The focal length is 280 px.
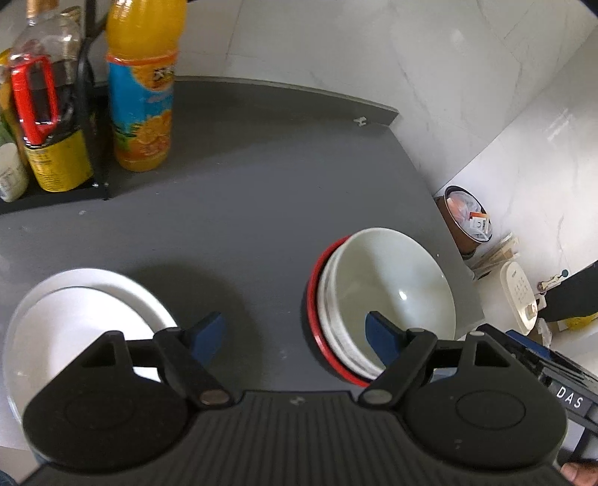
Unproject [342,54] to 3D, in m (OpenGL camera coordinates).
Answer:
(0.087, 0.365, -0.424)

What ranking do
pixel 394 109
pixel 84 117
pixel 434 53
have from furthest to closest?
pixel 394 109 > pixel 434 53 > pixel 84 117

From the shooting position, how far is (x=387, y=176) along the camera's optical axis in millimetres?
514

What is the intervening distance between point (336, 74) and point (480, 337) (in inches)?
21.26

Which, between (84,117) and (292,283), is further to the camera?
(292,283)

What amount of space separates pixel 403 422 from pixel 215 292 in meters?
0.27

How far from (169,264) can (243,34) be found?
0.37m

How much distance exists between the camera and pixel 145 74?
0.20 meters

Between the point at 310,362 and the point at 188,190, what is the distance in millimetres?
265

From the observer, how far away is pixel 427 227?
489mm

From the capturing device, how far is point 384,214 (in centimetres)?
45.7

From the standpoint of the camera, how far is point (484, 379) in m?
0.06

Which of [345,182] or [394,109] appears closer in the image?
[345,182]

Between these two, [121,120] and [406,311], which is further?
[406,311]

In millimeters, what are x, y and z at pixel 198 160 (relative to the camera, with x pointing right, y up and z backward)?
(-141, 129, -371)

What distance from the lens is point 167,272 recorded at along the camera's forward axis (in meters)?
0.29

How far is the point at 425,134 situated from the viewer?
71.2 cm

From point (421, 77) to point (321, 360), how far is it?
62.1 centimetres

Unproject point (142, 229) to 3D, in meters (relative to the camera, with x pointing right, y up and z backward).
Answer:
(-0.184, 0.024, -0.297)

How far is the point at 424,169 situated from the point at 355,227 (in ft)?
2.17

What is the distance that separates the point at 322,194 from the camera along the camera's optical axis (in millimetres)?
423

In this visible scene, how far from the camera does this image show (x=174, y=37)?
193 mm

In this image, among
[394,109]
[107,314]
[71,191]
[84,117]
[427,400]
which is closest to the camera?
[427,400]
